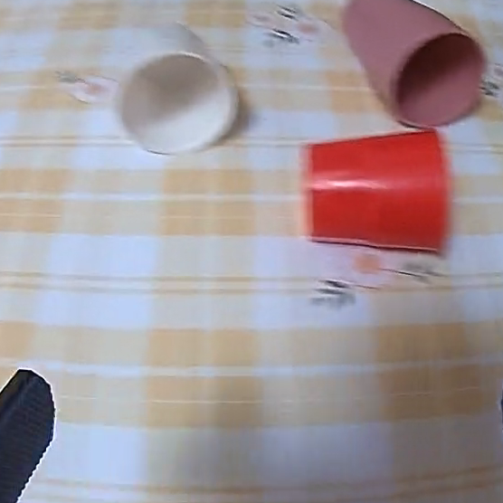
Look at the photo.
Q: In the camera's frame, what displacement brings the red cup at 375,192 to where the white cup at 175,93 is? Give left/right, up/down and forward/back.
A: Left: 10.4 cm, then up: 5.9 cm, then forward: 5.8 cm.
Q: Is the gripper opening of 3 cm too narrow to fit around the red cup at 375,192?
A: Yes.
